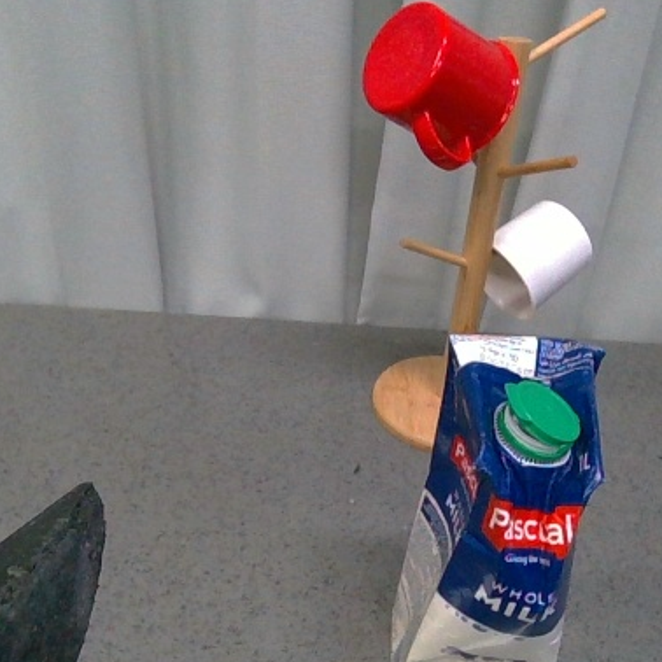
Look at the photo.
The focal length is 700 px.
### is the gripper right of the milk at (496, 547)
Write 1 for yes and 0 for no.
0

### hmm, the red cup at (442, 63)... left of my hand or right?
Right.

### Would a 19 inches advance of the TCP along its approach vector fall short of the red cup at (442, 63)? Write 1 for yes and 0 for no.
0

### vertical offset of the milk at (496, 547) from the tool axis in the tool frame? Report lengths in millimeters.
Down: 121 millimeters.

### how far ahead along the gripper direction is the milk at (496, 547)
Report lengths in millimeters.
122 millimeters.

